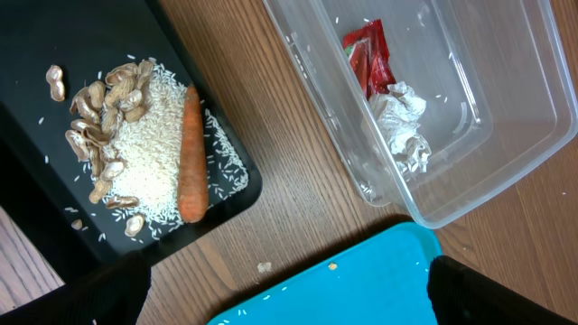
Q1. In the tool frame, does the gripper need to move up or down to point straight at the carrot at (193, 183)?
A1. down

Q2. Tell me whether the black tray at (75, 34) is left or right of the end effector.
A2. left

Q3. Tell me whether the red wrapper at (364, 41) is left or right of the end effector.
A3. right

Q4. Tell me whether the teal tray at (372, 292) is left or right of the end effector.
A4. right

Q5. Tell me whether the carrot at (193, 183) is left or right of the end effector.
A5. left

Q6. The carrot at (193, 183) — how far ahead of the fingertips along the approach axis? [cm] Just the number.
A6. 15.8

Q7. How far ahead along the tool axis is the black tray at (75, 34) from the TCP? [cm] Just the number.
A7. 20.6

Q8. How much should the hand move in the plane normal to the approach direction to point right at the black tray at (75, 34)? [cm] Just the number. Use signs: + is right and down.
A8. (-18.8, -6.2)

